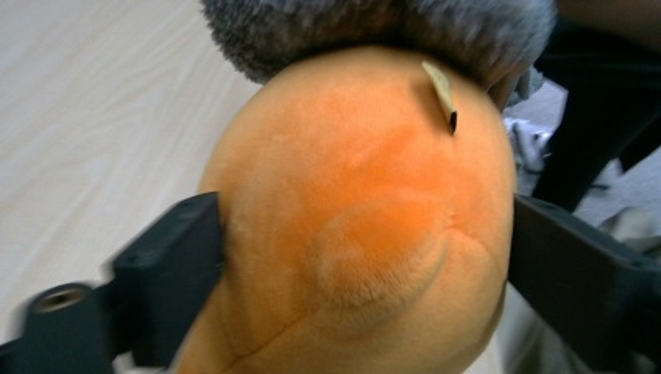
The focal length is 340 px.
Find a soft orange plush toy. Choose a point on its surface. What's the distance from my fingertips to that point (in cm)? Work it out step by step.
Where the fingertips would meet: pixel (359, 209), depth ≈ 11.4 cm
Soft orange plush toy: pixel (368, 190), depth ≈ 7.4 cm
Forward = object depth − fingertip depth = 7.4 − 11.4 = -4.0 cm
Right of the fingertips ≈ -0.1 cm
Down from the fingertips ≈ -0.7 cm
Total distance = √(forward² + right² + down²) = √((-4.0)² + (-0.1)² + (-0.7)²) = 4.1 cm
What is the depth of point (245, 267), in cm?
8.4
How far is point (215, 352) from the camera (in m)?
0.09
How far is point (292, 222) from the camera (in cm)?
7.8
